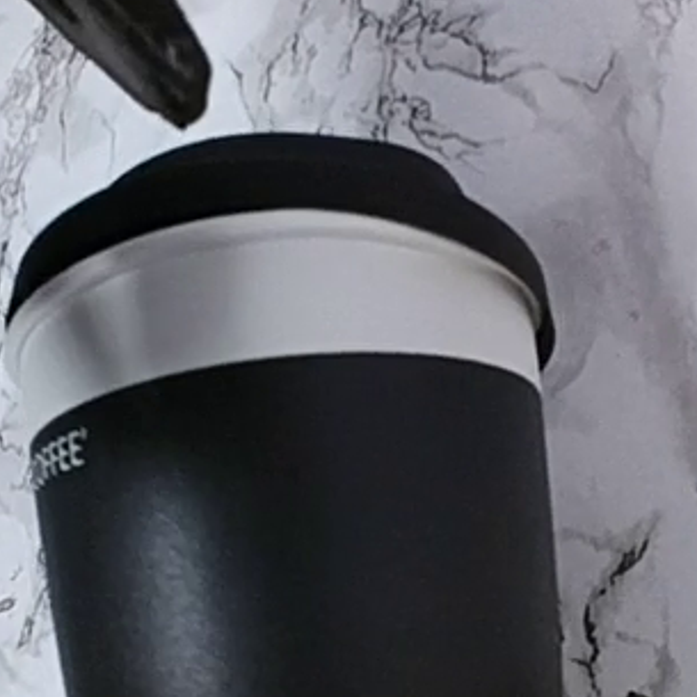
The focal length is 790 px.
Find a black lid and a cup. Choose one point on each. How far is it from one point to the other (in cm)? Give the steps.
Black lid: pixel (250, 172), depth ≈ 8.9 cm
Cup: pixel (282, 341), depth ≈ 8.4 cm
Offset across the image ≈ 2.0 cm
Depth offset = 8.9 − 8.4 = 0.5 cm
Distance = √(offset across the image² + depth offset²) = √(2.0² + 0.5²) = 2.1 cm
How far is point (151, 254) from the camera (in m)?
0.088
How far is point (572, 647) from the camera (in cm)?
13.6
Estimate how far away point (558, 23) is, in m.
0.203
